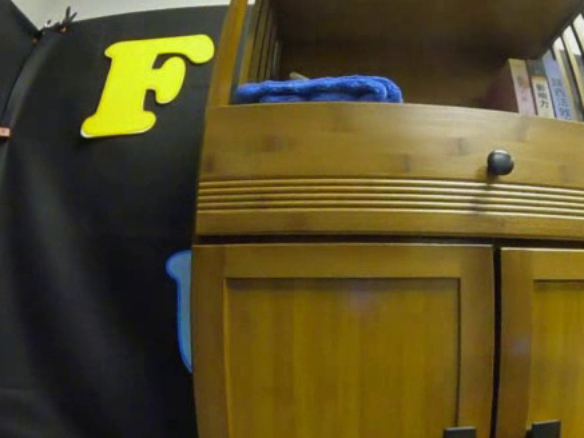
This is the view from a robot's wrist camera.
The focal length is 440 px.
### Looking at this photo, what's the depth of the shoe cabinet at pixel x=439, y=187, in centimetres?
approximately 38.3 centimetres

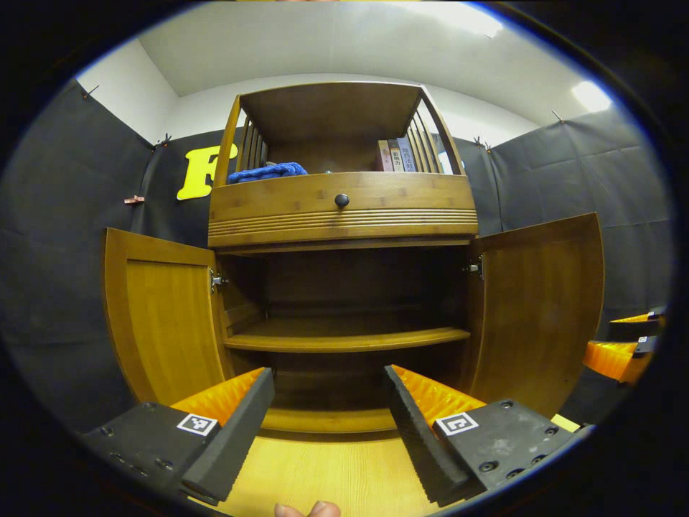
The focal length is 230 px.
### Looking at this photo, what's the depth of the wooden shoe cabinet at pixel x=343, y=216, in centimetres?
approximately 42.8 centimetres

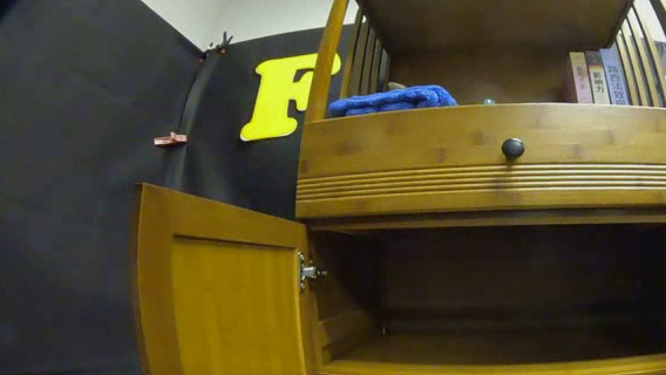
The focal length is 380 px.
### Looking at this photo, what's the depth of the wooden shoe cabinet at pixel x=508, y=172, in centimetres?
approximately 40.4 centimetres

